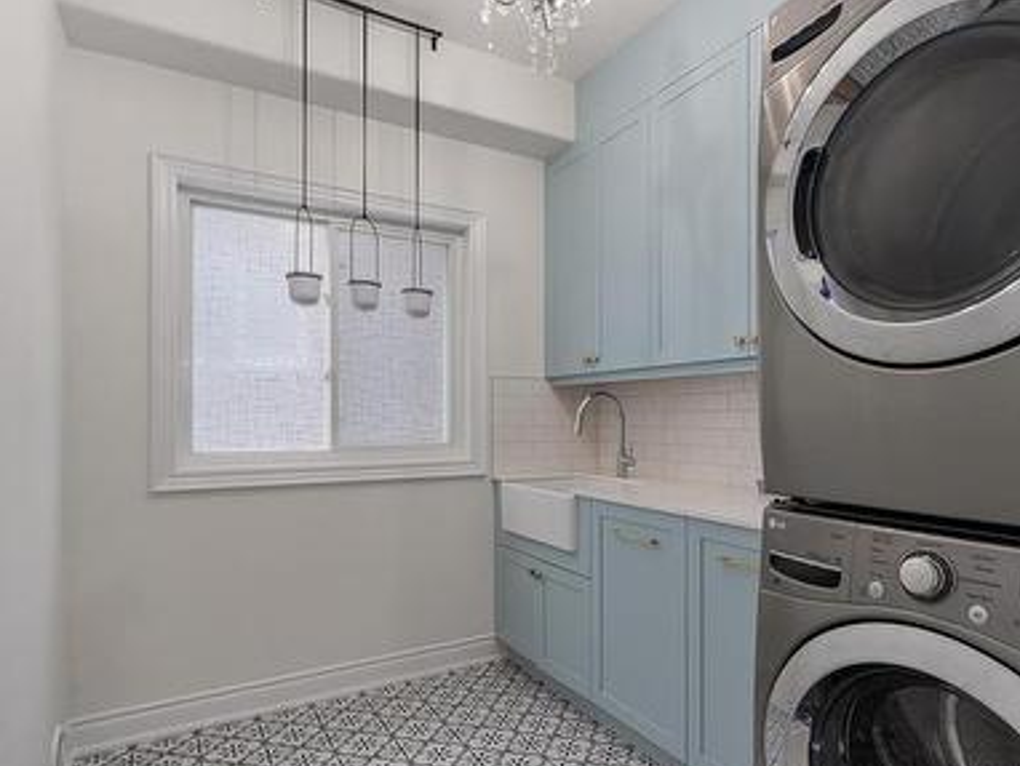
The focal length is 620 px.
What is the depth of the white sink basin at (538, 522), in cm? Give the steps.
Edges: (499, 517), (578, 517)
True size ≈ 31.3 cm
Size in pixels = 578 - 499 = 79 px
Distance from the camera = focal length × true size / size in pixels = 620 × 31.3 / 79 = 245.6 cm
